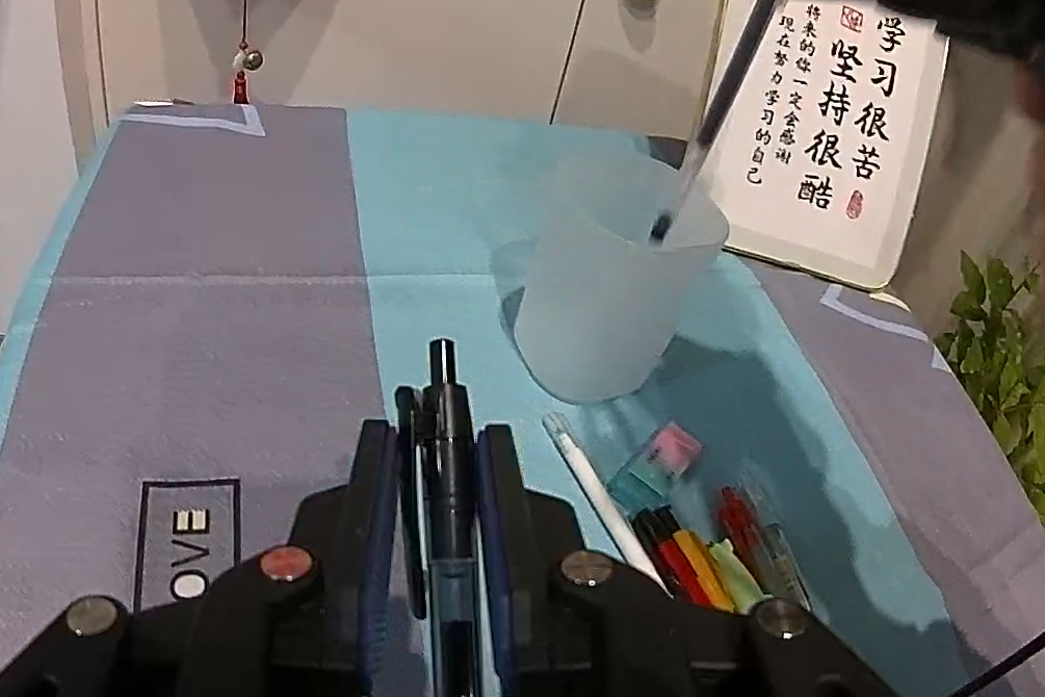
Operator: With +z pointing forward from the camera, does the dark blue pen seen at (449, 440) have the lesser z coordinate compared with the frosted plastic cup seen at (605, 294)?
Options: yes | no
Robot: yes
Operator: Suppose someone stood far beyond both objects, looking straight back toward the camera. Which would be nearer to them, the dark blue pen seen at (449, 440) or the frosted plastic cup seen at (605, 294)?
Options: the dark blue pen | the frosted plastic cup
Robot: the frosted plastic cup
